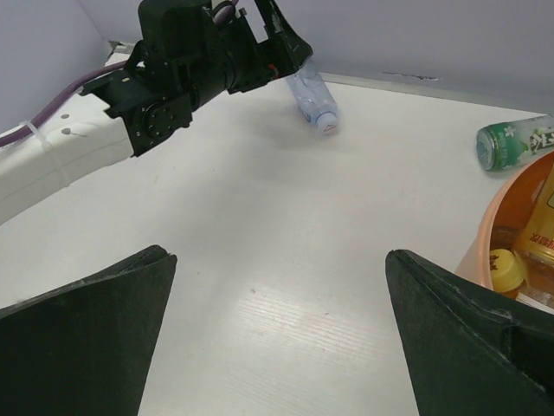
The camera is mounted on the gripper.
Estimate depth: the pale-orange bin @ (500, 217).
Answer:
28.4cm
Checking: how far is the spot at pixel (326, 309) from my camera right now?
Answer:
50.3cm
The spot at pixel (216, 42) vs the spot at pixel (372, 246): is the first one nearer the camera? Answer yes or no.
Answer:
yes
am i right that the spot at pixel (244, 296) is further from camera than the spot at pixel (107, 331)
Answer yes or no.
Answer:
yes
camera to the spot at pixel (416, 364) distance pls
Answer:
11.5cm
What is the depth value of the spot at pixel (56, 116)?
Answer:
33.1cm
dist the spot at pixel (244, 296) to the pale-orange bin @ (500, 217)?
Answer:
35.2cm
